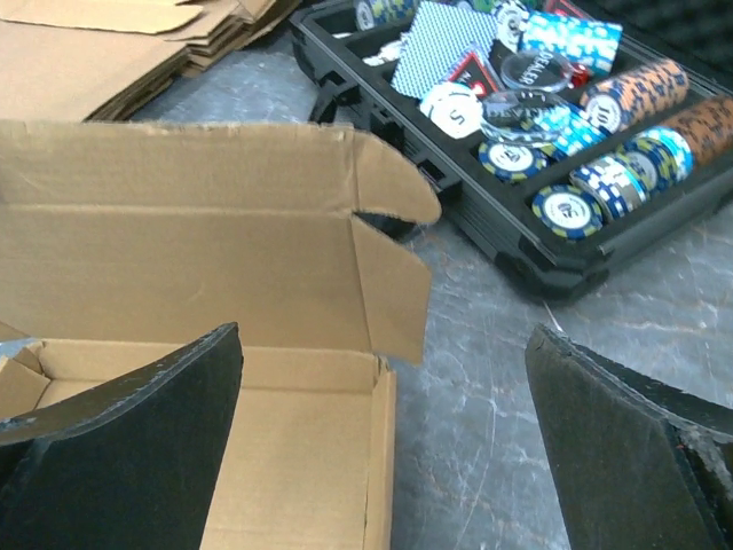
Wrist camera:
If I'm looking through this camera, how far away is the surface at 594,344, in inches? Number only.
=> 11.4
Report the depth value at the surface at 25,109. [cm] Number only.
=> 43.3
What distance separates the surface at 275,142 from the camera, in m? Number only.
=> 0.131
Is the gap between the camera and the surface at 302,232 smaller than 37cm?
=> Yes
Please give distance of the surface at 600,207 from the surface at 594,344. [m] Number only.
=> 0.081
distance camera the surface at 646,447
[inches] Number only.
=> 3.1
